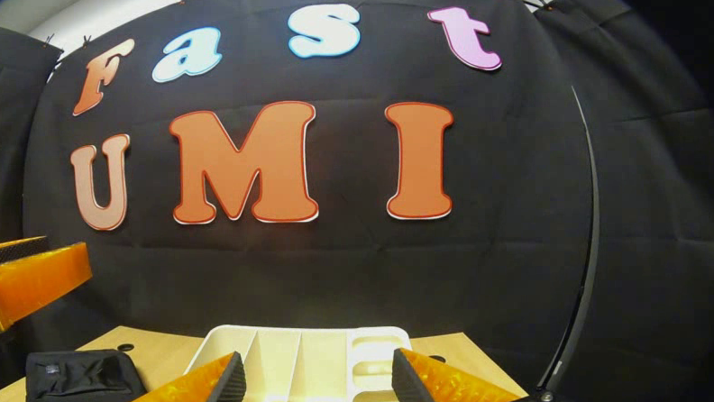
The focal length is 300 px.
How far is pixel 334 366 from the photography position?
1.394ft

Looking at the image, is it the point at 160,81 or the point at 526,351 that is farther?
the point at 526,351

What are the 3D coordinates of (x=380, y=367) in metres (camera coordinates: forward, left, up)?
(0.329, -0.042, -0.249)

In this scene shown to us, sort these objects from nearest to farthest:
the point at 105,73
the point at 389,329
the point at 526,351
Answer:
the point at 389,329
the point at 105,73
the point at 526,351

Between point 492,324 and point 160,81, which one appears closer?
point 160,81

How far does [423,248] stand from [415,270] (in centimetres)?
6.3

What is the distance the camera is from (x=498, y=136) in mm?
656

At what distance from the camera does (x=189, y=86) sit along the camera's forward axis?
56.8cm

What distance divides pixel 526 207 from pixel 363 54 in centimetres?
58.2

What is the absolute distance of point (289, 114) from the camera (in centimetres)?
58.7

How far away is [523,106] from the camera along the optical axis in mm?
669

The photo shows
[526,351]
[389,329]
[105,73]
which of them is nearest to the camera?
[389,329]

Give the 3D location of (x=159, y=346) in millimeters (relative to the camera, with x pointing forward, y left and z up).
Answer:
(545, 522, -435)

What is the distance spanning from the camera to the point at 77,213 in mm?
543

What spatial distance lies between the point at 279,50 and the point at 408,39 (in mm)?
319

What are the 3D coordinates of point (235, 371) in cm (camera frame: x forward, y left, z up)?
(10.7, 5.6, -9.3)

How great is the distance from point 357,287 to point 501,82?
721 mm

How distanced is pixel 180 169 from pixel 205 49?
0.365 meters

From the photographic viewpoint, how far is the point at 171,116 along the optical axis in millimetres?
565

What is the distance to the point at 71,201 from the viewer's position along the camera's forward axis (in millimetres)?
537

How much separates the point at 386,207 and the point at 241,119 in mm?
387

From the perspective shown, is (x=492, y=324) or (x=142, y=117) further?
(x=492, y=324)

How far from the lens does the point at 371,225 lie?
0.627m
